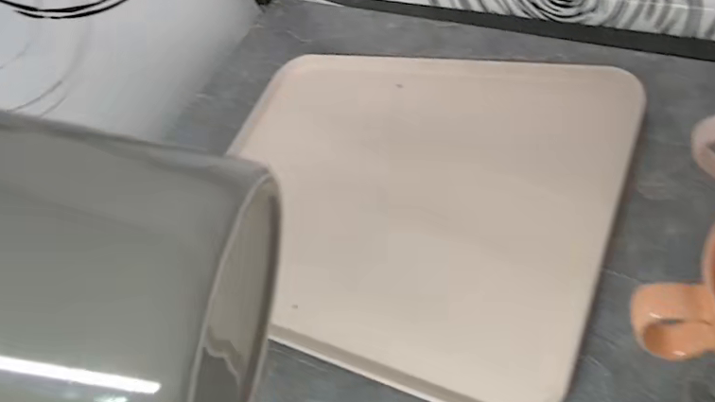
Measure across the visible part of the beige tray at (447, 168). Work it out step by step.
Real size ≈ 27.0 cm
Edge pixels: (370, 376), (456, 61)
Apparent size = √((456 - 370)² + (376 - 61)²) = 327 px
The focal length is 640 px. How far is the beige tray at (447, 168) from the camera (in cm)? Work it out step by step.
Depth = focal length · real size / apparent size = 640 · 27.0 / 327 = 52.8 cm
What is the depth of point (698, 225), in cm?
41.0
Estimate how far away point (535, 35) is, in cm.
60.1
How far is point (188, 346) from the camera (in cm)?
12.5
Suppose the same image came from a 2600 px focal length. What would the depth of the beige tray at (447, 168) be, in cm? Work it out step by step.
Depth = focal length · real size / apparent size = 2600 · 27.0 / 327 = 214.7 cm
